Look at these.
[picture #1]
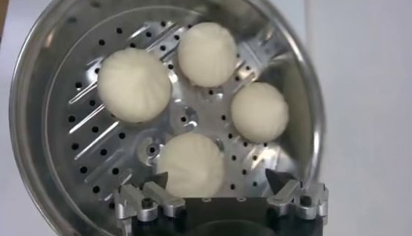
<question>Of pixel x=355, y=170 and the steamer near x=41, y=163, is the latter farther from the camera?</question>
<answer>No.</answer>
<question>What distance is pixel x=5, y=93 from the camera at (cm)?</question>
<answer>35.5</answer>
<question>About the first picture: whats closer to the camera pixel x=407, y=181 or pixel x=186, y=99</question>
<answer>pixel x=186, y=99</answer>
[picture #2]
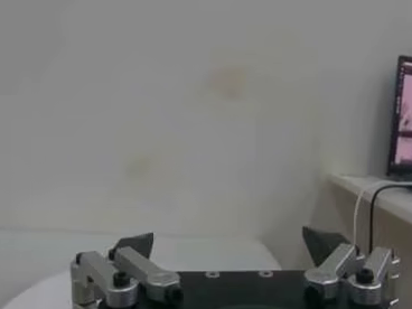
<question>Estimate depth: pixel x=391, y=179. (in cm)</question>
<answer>75.4</answer>
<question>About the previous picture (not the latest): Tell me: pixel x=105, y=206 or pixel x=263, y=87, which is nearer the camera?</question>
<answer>pixel x=105, y=206</answer>
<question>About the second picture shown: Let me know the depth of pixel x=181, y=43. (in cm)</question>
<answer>71.9</answer>
